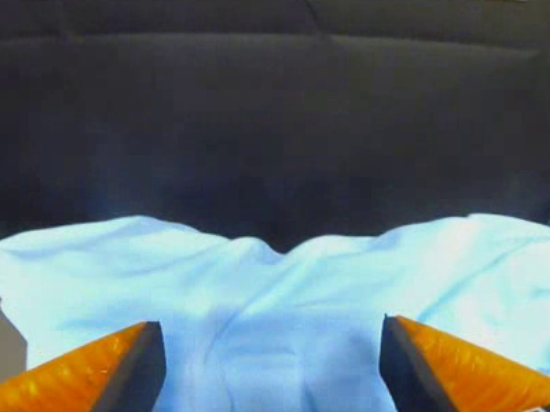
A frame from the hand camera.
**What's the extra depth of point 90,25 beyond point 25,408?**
38.8cm.

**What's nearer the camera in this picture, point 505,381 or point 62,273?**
Point 505,381.

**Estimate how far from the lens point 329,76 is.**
52.7cm.

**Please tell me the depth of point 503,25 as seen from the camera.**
46.6cm.

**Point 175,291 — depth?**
21.7cm.

